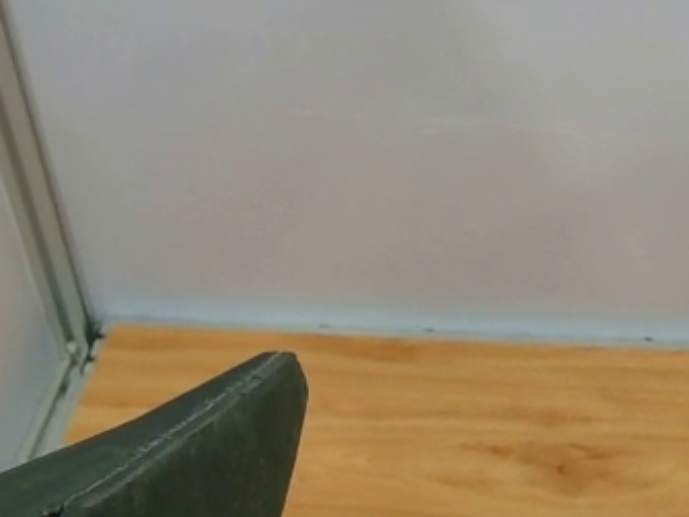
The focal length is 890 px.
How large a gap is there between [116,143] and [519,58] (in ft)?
1.127

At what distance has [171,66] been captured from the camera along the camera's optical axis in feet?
2.464

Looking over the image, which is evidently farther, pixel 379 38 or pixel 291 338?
pixel 291 338

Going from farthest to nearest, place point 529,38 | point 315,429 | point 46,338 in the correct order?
point 46,338 → point 315,429 → point 529,38

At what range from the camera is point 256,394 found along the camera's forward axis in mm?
131

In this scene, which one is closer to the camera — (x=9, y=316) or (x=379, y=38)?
(x=379, y=38)

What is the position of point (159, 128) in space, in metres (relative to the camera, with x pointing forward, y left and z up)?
(0.789, 0.146, 0.107)

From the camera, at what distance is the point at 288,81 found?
746 millimetres

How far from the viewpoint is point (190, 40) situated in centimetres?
73.2

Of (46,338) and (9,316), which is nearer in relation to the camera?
(9,316)

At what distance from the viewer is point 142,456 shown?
0.335ft

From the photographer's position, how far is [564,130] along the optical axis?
29.34 inches

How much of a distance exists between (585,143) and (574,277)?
0.154 m

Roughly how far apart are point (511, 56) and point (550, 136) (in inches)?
3.30

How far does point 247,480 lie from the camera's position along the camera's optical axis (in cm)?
13.0

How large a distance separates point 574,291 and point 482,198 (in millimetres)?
148

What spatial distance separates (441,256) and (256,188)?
178mm

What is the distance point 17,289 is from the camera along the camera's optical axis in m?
0.834

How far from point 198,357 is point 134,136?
0.212 meters

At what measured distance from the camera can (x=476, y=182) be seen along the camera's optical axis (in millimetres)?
790

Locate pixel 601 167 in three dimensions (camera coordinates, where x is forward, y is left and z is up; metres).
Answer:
(0.766, -0.227, 0.081)

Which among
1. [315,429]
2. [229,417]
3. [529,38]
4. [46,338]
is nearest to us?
[229,417]

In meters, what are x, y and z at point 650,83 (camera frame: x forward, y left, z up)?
(0.706, -0.252, 0.147)
